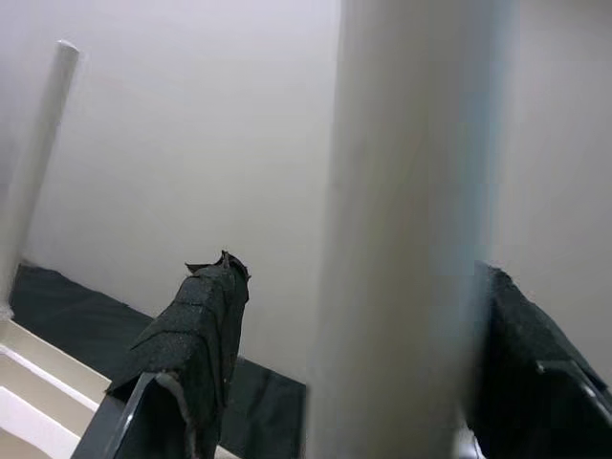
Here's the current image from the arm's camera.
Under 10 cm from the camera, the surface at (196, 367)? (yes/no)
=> Yes.
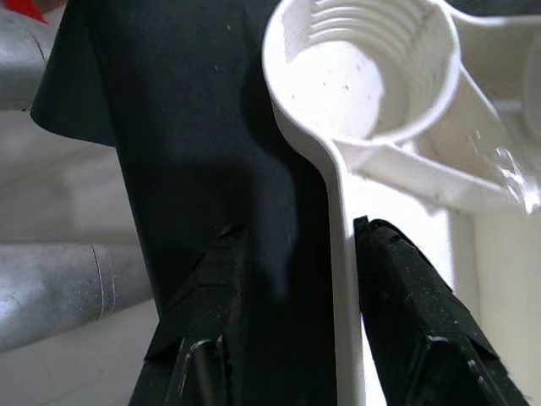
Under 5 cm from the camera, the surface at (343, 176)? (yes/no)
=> No.
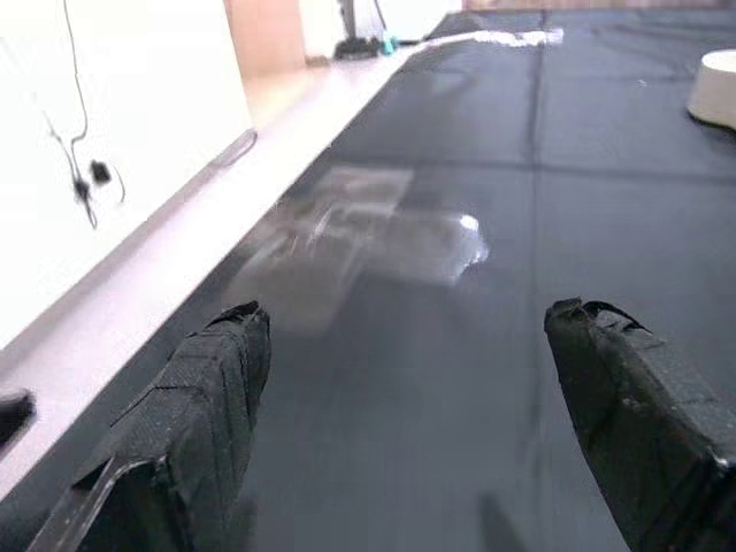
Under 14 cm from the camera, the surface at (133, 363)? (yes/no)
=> No.
